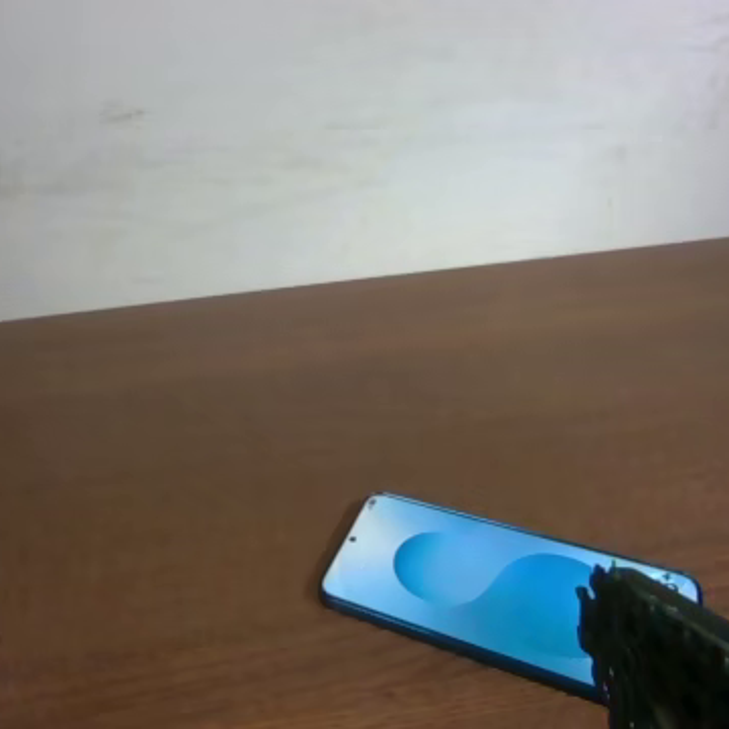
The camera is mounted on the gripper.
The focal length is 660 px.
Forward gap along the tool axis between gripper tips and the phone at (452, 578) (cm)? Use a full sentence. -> Ignoring sideways offset, the phone at (452, 578) is ahead of the fingertips along the approach axis by 15.8 cm.
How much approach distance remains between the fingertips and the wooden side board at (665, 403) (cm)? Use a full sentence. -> The approach depth from the fingertips to the wooden side board at (665, 403) is about 30.2 cm.
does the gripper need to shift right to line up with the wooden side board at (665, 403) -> Yes.
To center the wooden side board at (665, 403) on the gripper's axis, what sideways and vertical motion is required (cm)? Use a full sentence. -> The alignment correction needed for the wooden side board at (665, 403) in the gripper frame is 24.1 cm right and 13.8 cm down.
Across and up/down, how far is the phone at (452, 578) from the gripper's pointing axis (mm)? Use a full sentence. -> To line the gripper up with the phone at (452, 578) in its own frame, it should move 73 mm right and 149 mm down.
